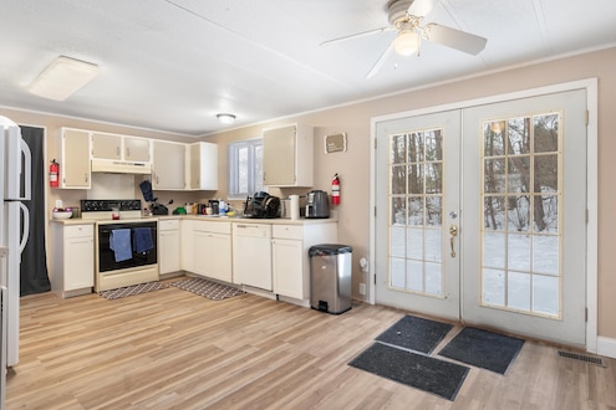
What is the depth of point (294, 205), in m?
4.121
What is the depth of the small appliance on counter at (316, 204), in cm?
409.8
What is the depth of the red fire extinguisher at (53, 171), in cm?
447.7
